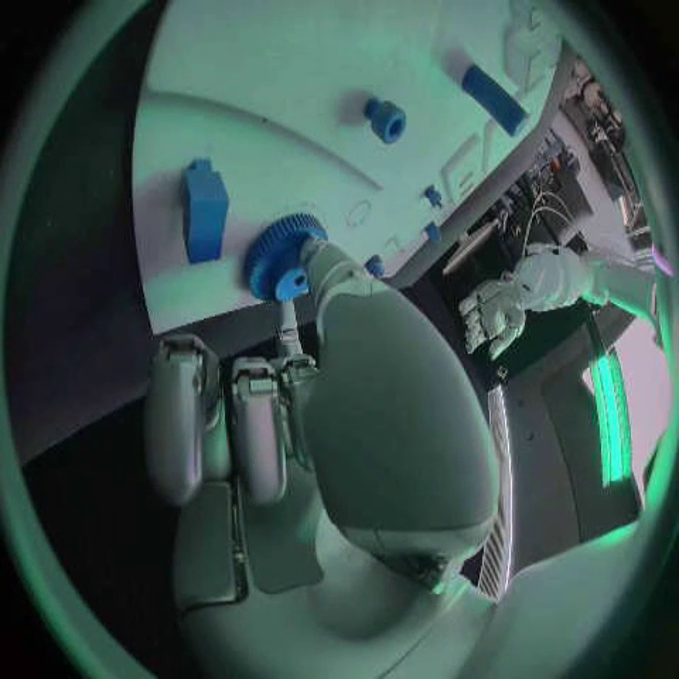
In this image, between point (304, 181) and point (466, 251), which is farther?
point (466, 251)

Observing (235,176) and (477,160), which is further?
(477,160)

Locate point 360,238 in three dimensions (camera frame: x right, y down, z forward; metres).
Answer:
(0.025, -0.079, 0.177)

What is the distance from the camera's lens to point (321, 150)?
0.254ft

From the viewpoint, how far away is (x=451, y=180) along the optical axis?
16.0 cm

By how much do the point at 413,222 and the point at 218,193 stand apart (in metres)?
0.240

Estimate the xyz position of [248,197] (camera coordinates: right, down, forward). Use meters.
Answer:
(-0.042, -0.055, 0.077)

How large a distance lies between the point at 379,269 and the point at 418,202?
81mm

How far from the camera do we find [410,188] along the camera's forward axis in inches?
5.91

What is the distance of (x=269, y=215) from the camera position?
9.4 centimetres

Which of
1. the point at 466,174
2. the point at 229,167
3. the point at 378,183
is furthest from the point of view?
the point at 466,174

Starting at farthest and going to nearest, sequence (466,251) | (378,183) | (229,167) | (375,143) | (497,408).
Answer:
1. (497,408)
2. (466,251)
3. (378,183)
4. (375,143)
5. (229,167)

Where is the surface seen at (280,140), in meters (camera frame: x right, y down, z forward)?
(-0.023, -0.068, 0.063)

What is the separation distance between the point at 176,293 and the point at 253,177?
2.76 inches

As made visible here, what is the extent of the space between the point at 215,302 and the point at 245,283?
24mm

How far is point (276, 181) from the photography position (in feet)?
0.261

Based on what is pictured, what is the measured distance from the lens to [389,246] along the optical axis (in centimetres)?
24.1

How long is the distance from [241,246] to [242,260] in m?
0.011

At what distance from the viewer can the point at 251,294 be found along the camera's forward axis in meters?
0.139

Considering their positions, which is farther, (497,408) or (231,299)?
(497,408)

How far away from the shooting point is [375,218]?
16.3 cm

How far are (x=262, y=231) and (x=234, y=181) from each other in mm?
34

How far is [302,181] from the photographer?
3.49 inches
